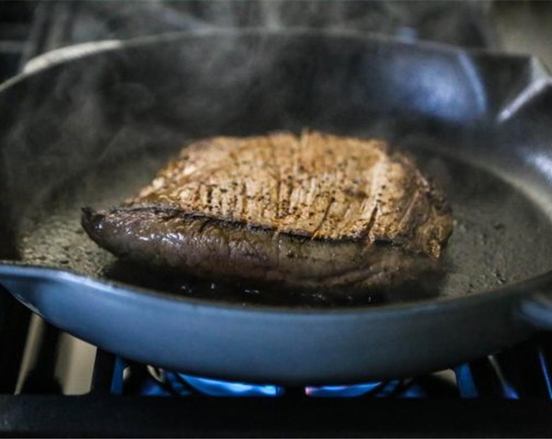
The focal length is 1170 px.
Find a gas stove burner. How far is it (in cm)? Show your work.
Pixel: (271, 390)
Opposite edges: (143, 386), (450, 390)
Apparent size = sqrt((450 - 143)^2 + (390 - 386)^2) = 307 px
Physical size ≈ 15.7 cm
Distance = focal length * physical size / apparent size = 1170 * 15.7 / 307 = 59.8 cm
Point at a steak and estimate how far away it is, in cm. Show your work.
Pixel: (283, 213)
Opposite edges: (84, 213), (449, 213)
Apparent size = 449 - 84 = 365 px
Physical size ≈ 19.2 cm
Distance = focal length * physical size / apparent size = 1170 * 19.2 / 365 = 61.5 cm
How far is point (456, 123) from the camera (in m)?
0.775
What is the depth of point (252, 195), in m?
0.625
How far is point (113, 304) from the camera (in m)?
0.507
